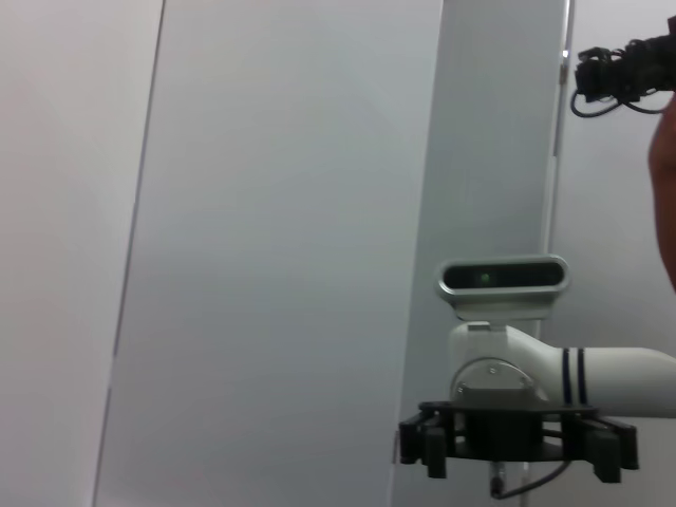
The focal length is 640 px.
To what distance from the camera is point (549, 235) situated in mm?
1293

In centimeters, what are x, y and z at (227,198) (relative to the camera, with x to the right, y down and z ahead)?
(-13.9, -8.0, 86.4)

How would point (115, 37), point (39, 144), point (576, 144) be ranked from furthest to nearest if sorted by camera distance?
point (576, 144) > point (115, 37) > point (39, 144)

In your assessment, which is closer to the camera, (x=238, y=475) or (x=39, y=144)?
(x=39, y=144)

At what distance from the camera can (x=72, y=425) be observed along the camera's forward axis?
78.4cm

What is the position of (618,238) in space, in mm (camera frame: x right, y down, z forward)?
(555, -37, 1257)

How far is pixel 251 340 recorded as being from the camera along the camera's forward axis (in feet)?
2.760

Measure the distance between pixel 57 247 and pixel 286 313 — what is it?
287 millimetres

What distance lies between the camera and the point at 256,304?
846 mm

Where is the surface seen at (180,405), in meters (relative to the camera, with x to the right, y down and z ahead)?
(-0.197, 0.193, 0.843)

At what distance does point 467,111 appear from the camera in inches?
54.30

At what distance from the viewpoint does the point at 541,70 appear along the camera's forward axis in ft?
4.345

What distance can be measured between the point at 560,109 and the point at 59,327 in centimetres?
102.8

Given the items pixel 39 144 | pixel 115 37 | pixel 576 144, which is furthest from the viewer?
pixel 576 144

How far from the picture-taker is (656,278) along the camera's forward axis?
123.6cm

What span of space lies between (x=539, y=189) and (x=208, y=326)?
0.763m

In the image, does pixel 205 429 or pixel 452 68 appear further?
pixel 452 68

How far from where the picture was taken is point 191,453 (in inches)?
32.75

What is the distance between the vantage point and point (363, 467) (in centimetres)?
80.7

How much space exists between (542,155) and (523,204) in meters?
0.104

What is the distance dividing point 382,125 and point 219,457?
1.580 feet

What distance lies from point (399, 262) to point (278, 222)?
16.9cm
